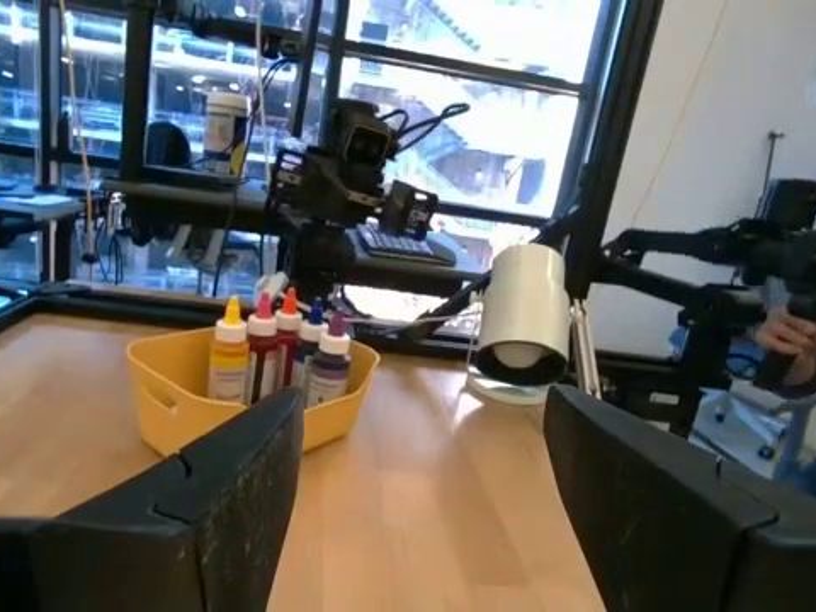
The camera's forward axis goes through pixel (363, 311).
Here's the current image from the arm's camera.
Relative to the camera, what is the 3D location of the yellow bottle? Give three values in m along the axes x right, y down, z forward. [-0.118, 0.042, 0.483]
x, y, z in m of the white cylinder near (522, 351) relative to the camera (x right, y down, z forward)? [0.184, 0.046, 0.639]
